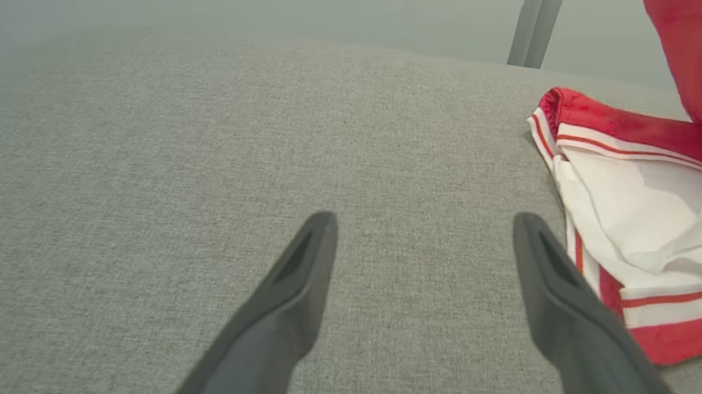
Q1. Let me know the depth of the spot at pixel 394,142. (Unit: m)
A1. The distance from the camera to the spot at pixel 394,142 is 0.302 m.

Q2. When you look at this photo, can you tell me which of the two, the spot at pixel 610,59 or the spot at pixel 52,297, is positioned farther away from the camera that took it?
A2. Between the spot at pixel 610,59 and the spot at pixel 52,297, the greater distance from the camera belongs to the spot at pixel 610,59.

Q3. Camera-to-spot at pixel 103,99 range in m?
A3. The depth of the spot at pixel 103,99 is 0.338 m.

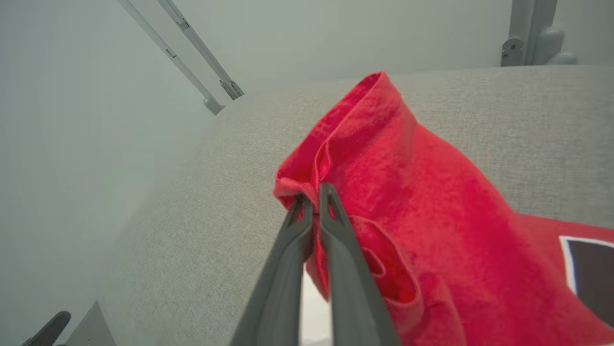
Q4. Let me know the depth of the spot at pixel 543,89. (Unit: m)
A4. The distance from the camera to the spot at pixel 543,89 is 0.219 m.

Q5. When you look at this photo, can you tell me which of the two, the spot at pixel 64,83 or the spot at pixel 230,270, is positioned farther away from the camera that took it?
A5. Between the spot at pixel 64,83 and the spot at pixel 230,270, the greater distance from the camera belongs to the spot at pixel 64,83.

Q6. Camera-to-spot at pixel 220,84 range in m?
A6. The depth of the spot at pixel 220,84 is 1.086 m.

